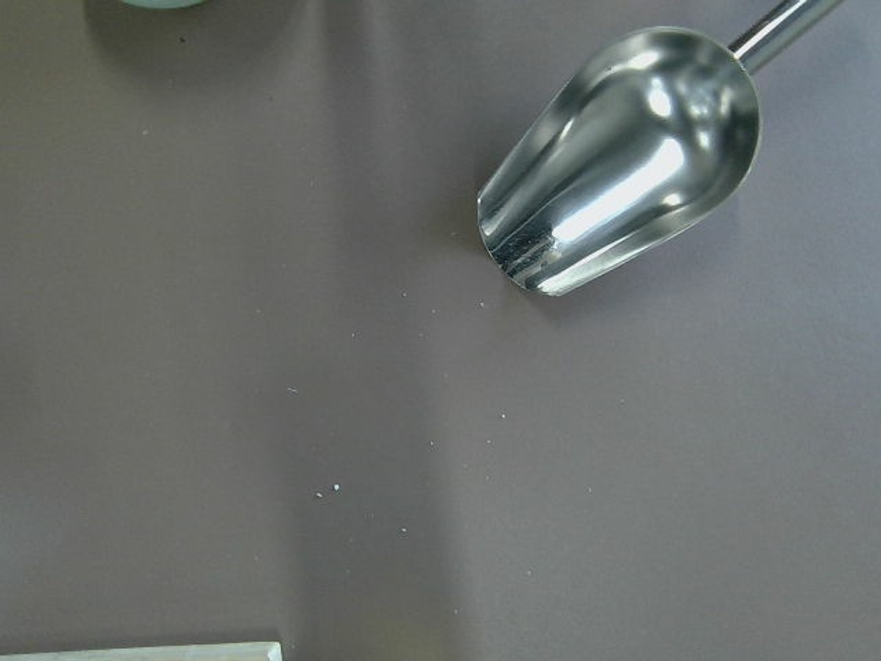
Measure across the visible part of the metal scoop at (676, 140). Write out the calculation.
Real size ≈ 9.5 cm
Opposite edges: (593, 57), (730, 194)
Size in the image = sqrt((730 - 593)^2 + (194 - 57)^2) = 194 px
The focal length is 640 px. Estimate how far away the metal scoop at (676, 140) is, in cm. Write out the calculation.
Depth = focal length * real size / size in the image = 640 * 9.5 / 194 = 31.3 cm
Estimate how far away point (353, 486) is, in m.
0.359
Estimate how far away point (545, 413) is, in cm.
35.0
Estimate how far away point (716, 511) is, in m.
0.341
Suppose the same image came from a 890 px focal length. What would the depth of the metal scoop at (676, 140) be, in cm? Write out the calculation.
Depth = focal length * real size / size in the image = 890 * 9.5 / 194 = 43.6 cm
